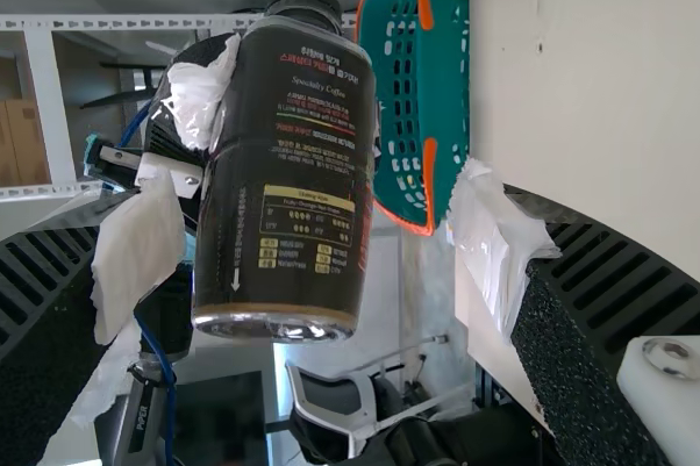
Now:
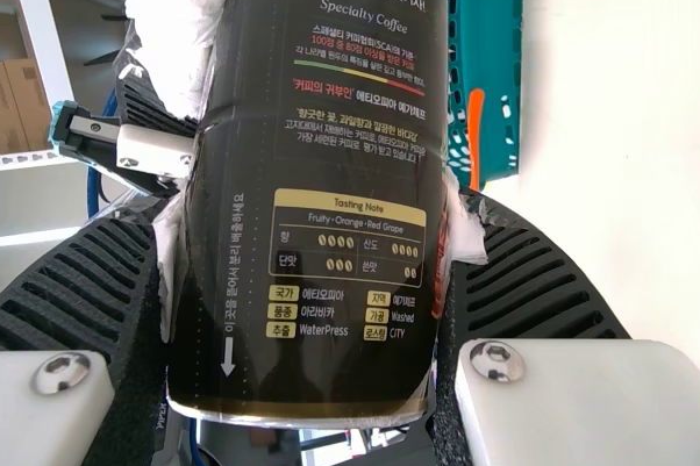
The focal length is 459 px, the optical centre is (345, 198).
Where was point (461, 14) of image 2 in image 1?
[417, 76]
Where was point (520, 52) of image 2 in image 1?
[468, 109]
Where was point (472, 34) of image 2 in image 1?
[427, 93]
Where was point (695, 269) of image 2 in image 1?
hidden
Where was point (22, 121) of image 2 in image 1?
[17, 157]
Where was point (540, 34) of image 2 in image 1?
[482, 94]
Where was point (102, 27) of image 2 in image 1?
[100, 73]
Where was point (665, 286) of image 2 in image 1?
hidden
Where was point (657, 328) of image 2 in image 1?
hidden
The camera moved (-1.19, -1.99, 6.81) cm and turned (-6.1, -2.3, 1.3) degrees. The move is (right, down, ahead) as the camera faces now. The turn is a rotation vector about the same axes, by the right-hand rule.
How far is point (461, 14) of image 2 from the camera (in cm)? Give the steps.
Same point in image 1: (417, 76)
Lens distortion: small
With the camera's turn undone = (417, 76) rotated by (6.1, 2.3, -1.3) degrees = (435, 19)
Parallax in x = 435 - 461 = -26 px
Pixels from centre = 435 - 345 = 90 px
Depth = (focal length × move right - pixels from centre × move ahead) / parallax = (459 × (-1.19) - 90 × 6.81) / (-26) = (-546.21 - 612.9) / (-26) = -1159.11 / (-26) = 44.6 cm
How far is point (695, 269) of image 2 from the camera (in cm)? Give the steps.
Same point in image 1: hidden, so can't triangulate
Depth ≈ 31.5 cm
